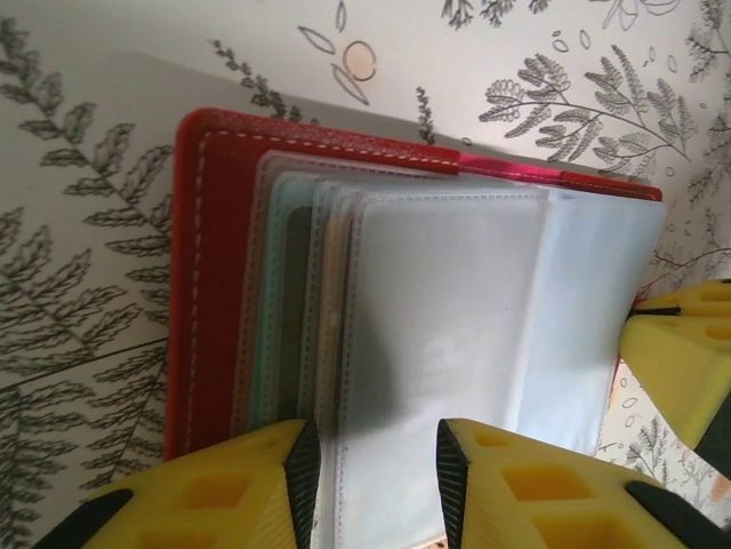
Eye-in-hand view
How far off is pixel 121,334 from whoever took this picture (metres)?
0.077
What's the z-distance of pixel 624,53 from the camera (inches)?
5.1
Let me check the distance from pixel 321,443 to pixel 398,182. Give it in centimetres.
5.6
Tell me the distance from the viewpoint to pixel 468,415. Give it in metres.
0.115
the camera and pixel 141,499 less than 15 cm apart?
Yes.
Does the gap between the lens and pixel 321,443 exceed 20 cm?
No.
